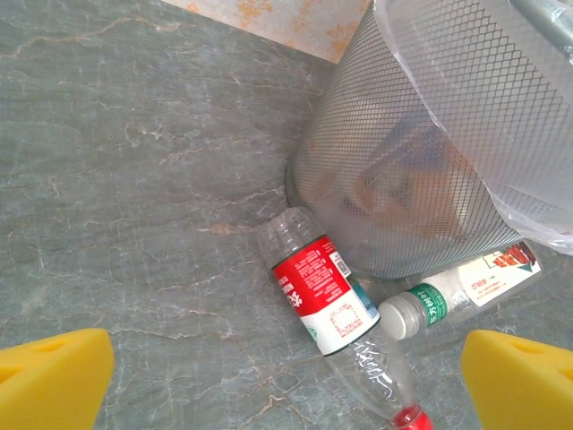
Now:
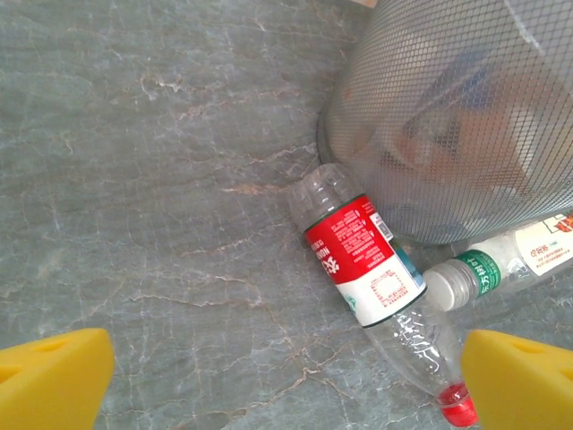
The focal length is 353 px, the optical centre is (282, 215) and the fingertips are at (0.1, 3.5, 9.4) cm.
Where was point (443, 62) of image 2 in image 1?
[391, 121]
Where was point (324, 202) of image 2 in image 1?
[289, 242]
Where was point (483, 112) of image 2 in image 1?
[425, 169]
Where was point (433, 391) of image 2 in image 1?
[388, 415]
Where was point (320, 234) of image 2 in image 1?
[286, 271]
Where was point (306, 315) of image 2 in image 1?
[273, 345]
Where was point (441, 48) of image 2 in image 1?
[389, 110]
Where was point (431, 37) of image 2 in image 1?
[380, 100]
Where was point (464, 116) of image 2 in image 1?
[410, 171]
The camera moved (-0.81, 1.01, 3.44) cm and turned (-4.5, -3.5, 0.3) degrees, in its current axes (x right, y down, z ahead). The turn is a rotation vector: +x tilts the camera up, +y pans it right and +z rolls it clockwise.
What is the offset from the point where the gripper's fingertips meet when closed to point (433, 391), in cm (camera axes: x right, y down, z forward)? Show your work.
In image 1: (388, 415)
Lens distortion: small
Without the rotation = (388, 415) rotated by (4.5, 3.5, -0.3) degrees = (408, 383)
Parallax in x = 408 - 433 = -25 px
Pixels from centre = 408 - 282 = 126 px
Depth = (focal length · move right - pixels from centre · move ahead) / parallax = (353 · (-0.81) - 126 · 3.44) / (-25) = (-285.93 - 433.44) / (-25) = -719.37 / (-25) = 28.8 cm
Right of the camera ≈ 12.5 cm
Down from the camera ≈ 14.5 cm
From the fingertips = (right, down, depth) - fingertips = (12.5, 14.5, 28.8) - (0.1, 3.5, 9.4) = (12.4, 11.0, 19.4) cm
Would the fingertips close on that exact spot? no
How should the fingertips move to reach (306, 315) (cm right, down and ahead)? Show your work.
In image 1: (273, 345)
Lens distortion: small
Without the rotation = (273, 345) rotated by (4.5, 3.5, -0.3) degrees = (295, 314)
Parallax in x = 295 - 306 = -11 px
Pixels from centre = 295 - 282 = 13 px
Depth = (focal length · move right - pixels from centre · move ahead) / parallax = (353 · (-0.81) - 13 · 3.44) / (-11) = (-285.93 - 44.72) / (-11) = -330.65 / (-11) = 30.1 cm
Right of the camera = (x - centre x) · depth / focal length = (306 - 282) · 30.1 / 353 = 2.0 cm
Down from the camera = (y - centre y) · depth / focal length = (315 - 215) · 30.1 / 353 = 8.5 cm
From the fingertips = (right, down, depth) - fingertips = (2.0, 8.5, 30.1) - (0.1, 3.5, 9.4) = (1.9, 5.0, 20.7) cm
Would the fingertips close on that exact spot? no
